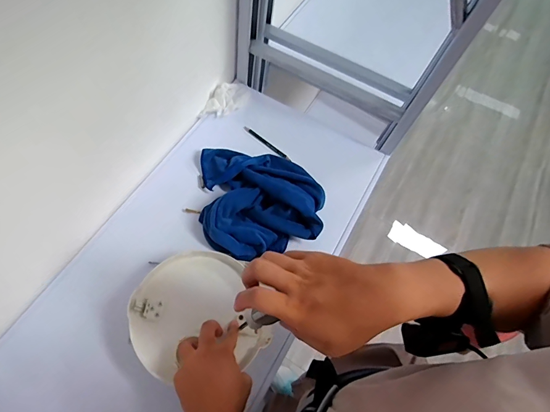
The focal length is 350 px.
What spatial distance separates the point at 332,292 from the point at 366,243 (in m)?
1.472

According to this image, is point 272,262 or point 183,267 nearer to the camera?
point 272,262

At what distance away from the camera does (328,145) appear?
0.771 m

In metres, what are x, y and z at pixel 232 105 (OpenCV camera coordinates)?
(-0.097, -0.229, 0.780)

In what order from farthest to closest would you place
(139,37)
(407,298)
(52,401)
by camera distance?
(139,37) > (52,401) > (407,298)

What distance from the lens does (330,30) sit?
1.009 m

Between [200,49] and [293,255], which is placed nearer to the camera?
[293,255]

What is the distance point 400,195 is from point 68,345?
5.647 feet

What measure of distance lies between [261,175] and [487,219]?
1690 mm

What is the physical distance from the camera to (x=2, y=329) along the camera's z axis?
21.56 inches

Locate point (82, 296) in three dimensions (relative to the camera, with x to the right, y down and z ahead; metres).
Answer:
(-0.334, 0.158, 0.576)

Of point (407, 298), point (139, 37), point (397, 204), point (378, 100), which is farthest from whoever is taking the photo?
point (397, 204)

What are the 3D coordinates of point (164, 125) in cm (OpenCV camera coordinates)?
(-24.6, -17.9, 75.4)

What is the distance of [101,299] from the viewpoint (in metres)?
0.582

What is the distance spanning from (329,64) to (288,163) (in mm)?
240

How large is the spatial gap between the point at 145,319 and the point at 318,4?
2.997 feet

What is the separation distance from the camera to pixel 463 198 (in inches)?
76.88

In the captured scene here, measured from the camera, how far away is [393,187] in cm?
191.8

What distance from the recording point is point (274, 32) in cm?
78.0

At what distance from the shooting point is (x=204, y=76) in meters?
0.750

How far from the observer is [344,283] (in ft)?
1.096

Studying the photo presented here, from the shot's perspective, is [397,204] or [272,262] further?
[397,204]

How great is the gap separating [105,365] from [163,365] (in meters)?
0.130
